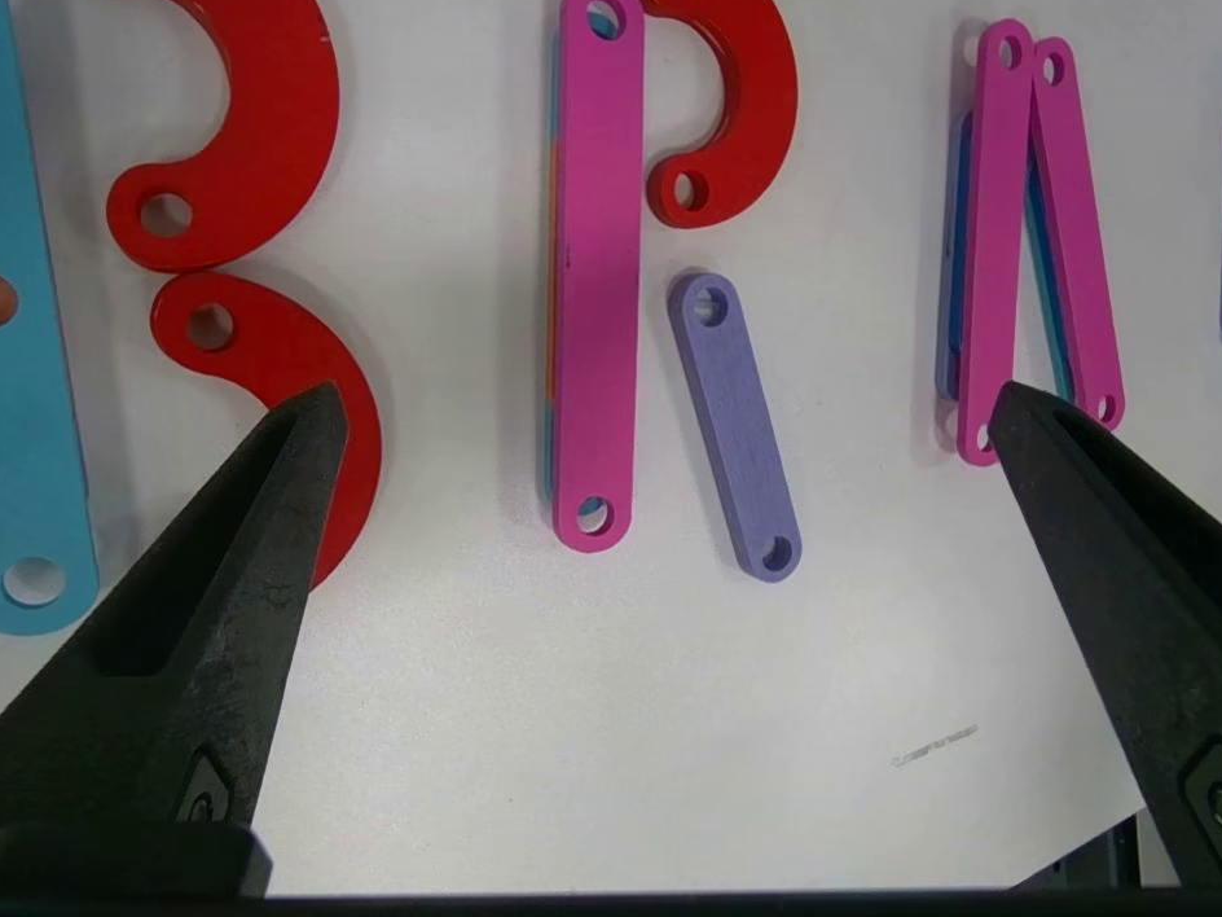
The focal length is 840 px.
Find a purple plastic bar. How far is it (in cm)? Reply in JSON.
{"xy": [706, 312], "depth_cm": 21.7}
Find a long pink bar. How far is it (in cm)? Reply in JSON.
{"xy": [1058, 109], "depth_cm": 25.3}
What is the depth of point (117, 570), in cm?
16.6
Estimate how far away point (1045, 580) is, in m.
0.29
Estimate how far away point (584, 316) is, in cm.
19.4
